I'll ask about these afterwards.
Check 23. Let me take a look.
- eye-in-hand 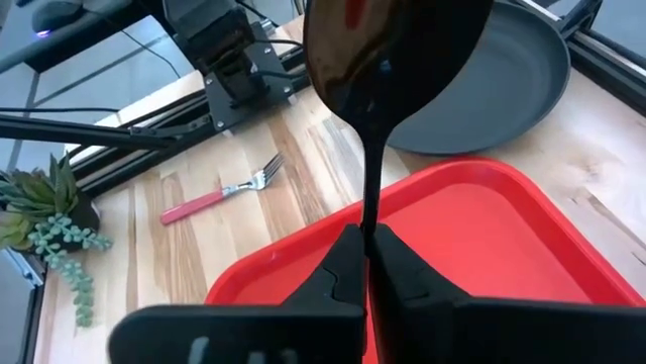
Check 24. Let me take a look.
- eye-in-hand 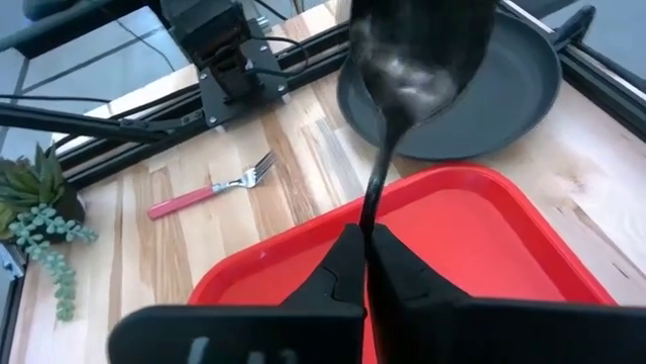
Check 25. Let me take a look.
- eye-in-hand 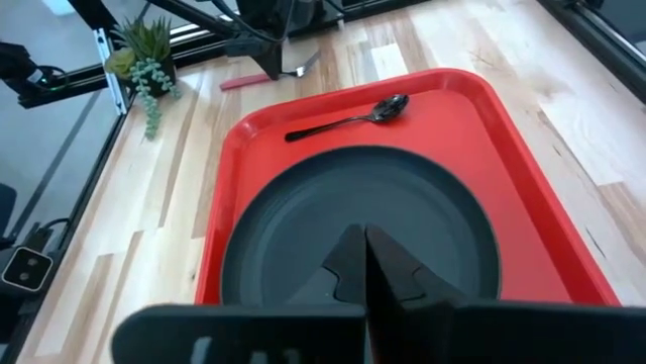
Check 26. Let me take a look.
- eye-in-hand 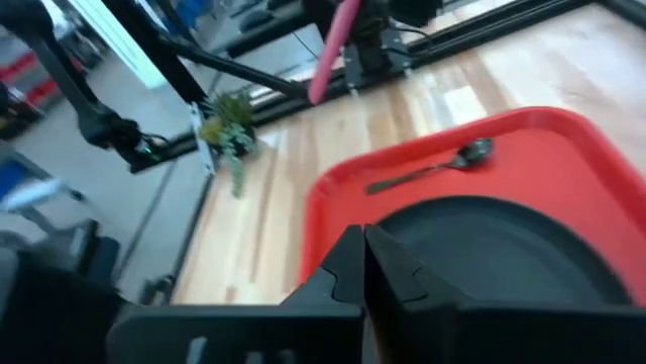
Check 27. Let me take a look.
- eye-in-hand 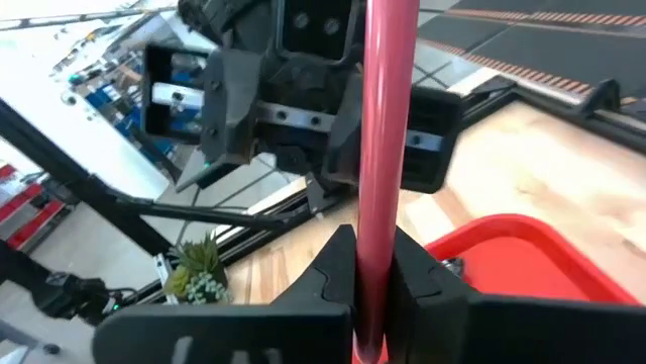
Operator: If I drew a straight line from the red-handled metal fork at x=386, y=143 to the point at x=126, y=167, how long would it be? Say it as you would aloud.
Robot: four hundred seventy-eight centimetres
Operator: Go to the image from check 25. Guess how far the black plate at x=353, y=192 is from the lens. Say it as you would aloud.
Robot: thirty-six centimetres
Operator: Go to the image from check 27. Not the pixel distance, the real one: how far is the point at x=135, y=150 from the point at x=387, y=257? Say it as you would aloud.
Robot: four hundred eighty-two centimetres
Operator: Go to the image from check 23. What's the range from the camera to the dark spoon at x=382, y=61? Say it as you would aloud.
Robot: eight centimetres
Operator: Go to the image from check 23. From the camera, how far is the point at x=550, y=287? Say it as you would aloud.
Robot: twenty-eight centimetres
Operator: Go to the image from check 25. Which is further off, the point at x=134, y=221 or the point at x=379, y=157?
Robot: the point at x=134, y=221
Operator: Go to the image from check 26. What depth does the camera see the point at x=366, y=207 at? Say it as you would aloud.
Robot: forty-four centimetres
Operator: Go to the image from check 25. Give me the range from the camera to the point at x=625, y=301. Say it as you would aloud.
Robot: twenty-six centimetres
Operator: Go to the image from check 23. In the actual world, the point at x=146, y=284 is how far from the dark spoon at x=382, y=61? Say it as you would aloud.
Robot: forty-two centimetres
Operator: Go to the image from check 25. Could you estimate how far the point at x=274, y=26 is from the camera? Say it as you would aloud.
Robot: forty-nine centimetres
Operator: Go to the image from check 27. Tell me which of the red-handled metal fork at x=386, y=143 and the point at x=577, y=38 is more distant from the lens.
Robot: the point at x=577, y=38
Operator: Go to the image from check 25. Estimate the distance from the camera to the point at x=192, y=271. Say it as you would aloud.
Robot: thirty-seven centimetres
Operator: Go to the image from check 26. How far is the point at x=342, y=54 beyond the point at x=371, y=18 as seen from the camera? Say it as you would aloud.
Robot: seventeen centimetres
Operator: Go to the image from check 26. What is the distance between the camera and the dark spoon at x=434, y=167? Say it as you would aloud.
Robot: forty-four centimetres
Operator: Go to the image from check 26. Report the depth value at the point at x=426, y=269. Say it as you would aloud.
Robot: seven centimetres
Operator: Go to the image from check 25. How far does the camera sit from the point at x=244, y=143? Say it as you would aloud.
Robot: forty-seven centimetres
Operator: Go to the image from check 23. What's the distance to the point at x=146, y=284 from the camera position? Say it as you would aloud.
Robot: thirty-nine centimetres
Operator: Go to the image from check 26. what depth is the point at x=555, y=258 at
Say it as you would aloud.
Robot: twenty-nine centimetres
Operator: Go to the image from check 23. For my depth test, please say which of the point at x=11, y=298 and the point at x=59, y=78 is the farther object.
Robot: the point at x=59, y=78
